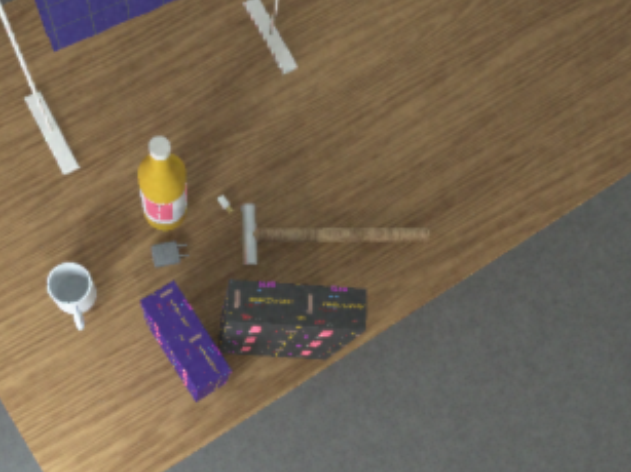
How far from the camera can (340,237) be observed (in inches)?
57.32

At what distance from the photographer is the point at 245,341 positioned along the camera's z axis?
1.245 meters

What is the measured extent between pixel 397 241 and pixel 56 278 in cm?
60.6

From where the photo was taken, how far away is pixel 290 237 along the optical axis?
1.441 m

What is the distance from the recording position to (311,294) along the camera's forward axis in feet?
3.631

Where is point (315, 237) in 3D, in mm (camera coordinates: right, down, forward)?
(-1, 3, 1449)

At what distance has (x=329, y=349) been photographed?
1295 mm

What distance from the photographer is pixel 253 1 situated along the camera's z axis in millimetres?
1571

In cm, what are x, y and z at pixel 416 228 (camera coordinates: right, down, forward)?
(18.1, -1.1, 148.3)

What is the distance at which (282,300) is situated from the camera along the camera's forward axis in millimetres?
1098

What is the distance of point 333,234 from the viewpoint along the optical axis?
1454 millimetres

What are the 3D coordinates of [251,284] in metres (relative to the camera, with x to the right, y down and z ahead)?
(-0.087, 0.066, 1.098)

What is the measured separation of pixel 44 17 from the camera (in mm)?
1116
